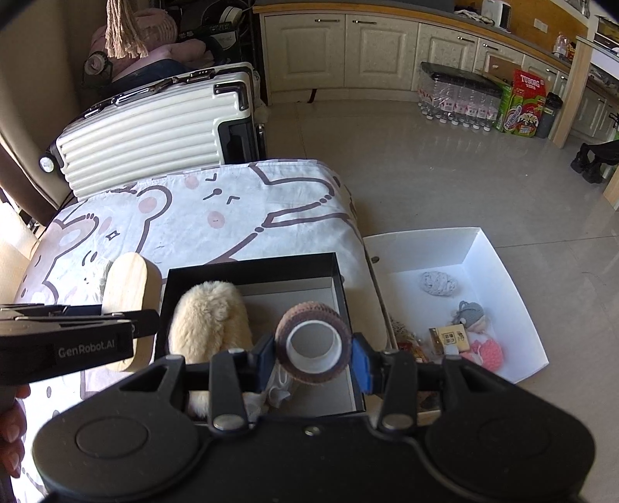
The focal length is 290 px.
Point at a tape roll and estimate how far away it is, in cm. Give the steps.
Pixel: (312, 337)
Endpoints: (287, 311), (337, 375)
Span in the image = √((337 - 287)² + (375 - 311)²) = 81 px
Physical span ≈ 3.8 cm
Distance from the camera = focal length × physical span / span in the image = 290 × 3.8 / 81 = 13.6 cm
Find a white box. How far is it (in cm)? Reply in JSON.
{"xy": [463, 252], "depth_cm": 56.5}
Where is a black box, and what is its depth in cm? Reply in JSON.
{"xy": [271, 285], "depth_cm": 35.2}
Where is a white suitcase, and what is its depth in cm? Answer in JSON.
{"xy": [188, 121], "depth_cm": 46.3}
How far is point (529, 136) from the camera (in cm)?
111.6
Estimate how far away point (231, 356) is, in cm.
9.2
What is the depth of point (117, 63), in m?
0.487
